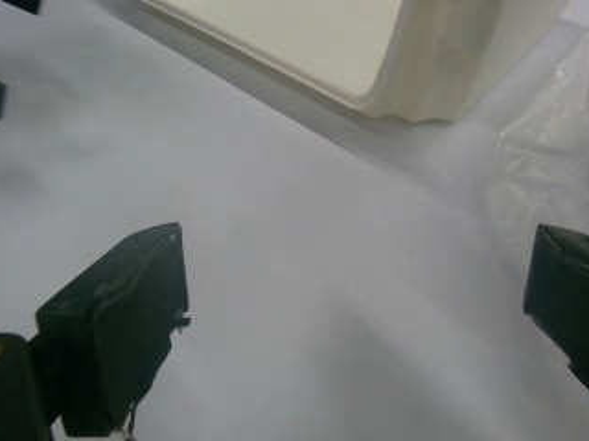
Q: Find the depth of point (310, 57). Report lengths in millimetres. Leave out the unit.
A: 256
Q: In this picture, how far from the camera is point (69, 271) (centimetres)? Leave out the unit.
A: 17.6
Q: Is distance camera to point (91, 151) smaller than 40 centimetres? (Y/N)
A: Y.
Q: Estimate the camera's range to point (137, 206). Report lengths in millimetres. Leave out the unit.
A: 195
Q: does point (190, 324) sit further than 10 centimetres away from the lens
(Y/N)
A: Y.
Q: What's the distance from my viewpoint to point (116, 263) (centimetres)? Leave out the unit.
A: 7.6
